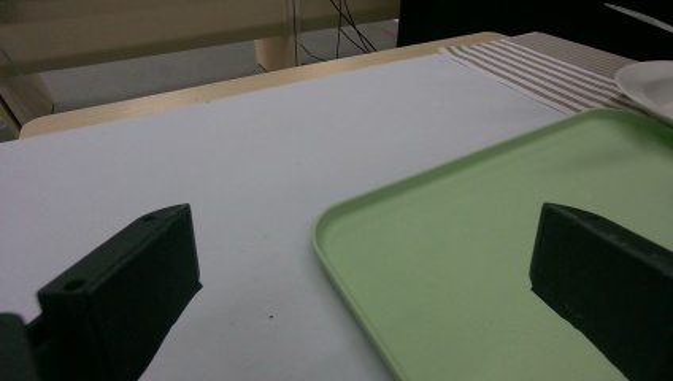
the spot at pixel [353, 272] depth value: 9 inches
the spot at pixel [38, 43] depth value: 48 inches
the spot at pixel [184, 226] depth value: 3 inches
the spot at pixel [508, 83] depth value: 18 inches
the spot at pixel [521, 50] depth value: 22 inches
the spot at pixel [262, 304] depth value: 8 inches
